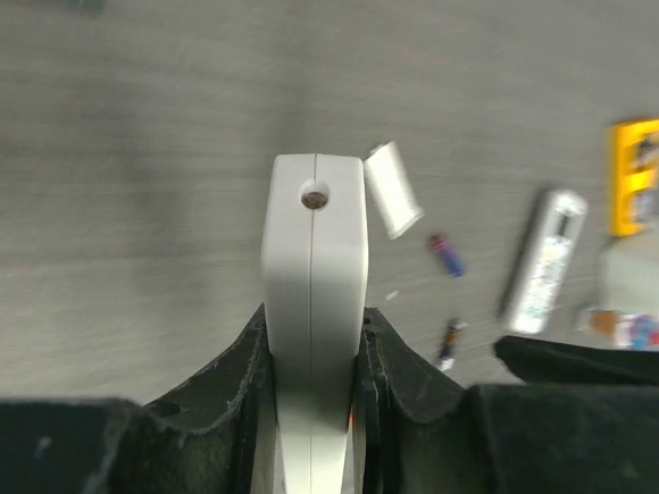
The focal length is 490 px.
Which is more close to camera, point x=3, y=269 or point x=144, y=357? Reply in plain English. Point x=3, y=269, it seems.
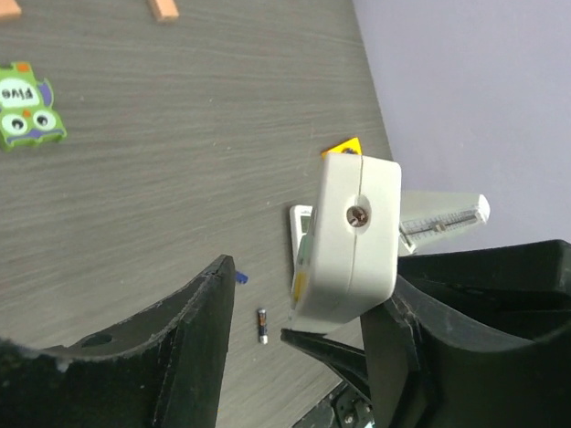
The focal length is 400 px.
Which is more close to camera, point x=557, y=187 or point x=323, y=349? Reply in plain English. Point x=323, y=349, it seems.
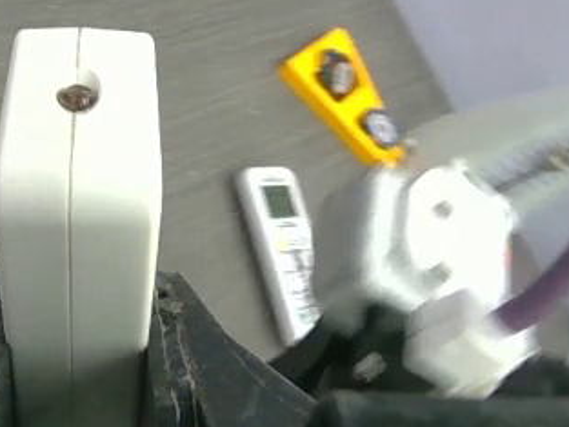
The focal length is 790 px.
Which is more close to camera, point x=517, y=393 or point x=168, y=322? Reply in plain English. Point x=168, y=322, it seems.
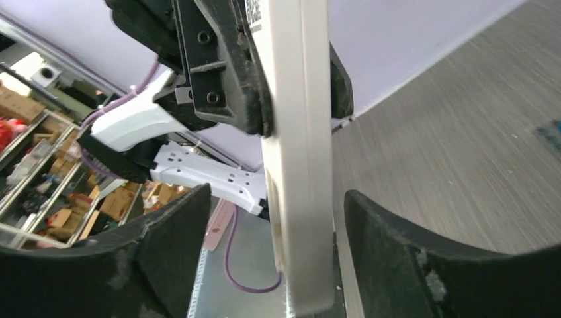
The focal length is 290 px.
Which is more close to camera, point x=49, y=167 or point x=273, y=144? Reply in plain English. Point x=273, y=144, it seems.
